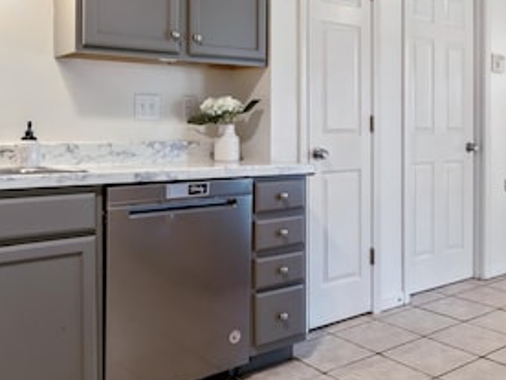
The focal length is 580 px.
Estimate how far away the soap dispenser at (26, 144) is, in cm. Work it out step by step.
Edge pixels: (28, 120), (32, 168)
Real size ≈ 19.5 cm
Apparent size = √((32 − 28)² + (168 − 120)²) = 48 px
Depth = focal length × real size / apparent size = 580 × 19.5 / 48 = 235.6 cm
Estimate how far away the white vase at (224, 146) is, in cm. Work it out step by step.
Edge pixels: (226, 124), (226, 163)
Real size ≈ 19.2 cm
Apparent size = 163 − 124 = 39 px
Depth = focal length × real size / apparent size = 580 × 19.2 / 39 = 285.5 cm
